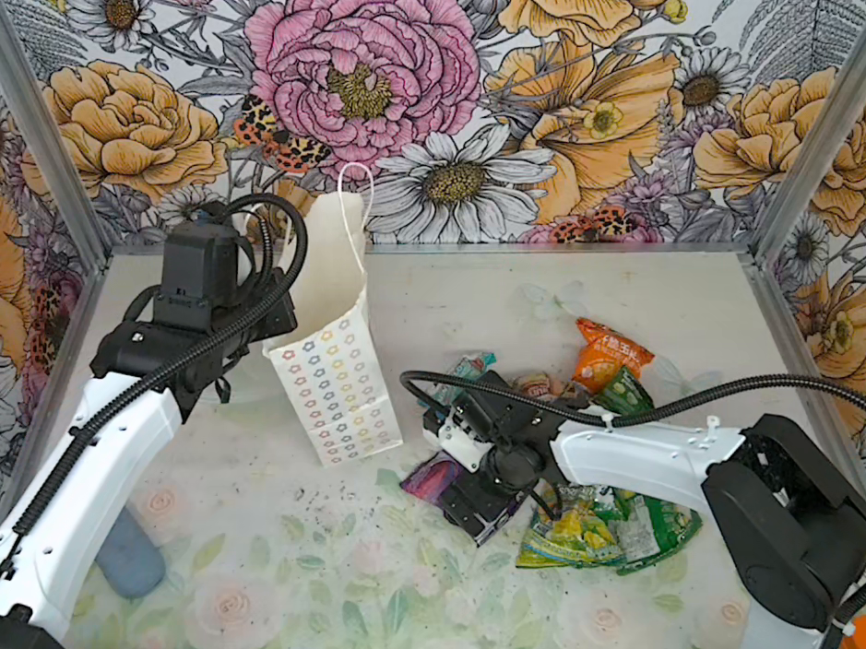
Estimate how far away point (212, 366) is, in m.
0.581
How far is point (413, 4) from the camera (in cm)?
94.4
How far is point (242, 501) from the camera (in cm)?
94.0
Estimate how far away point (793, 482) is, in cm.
54.4
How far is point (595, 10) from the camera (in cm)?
95.1
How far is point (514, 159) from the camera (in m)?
1.132
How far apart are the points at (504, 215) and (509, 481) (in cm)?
56.6
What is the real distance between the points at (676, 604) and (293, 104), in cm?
86.0
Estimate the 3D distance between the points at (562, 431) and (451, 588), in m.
0.318
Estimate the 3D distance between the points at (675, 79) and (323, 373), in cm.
68.8
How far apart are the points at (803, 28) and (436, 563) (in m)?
0.883
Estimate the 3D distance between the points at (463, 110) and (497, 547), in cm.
63.2
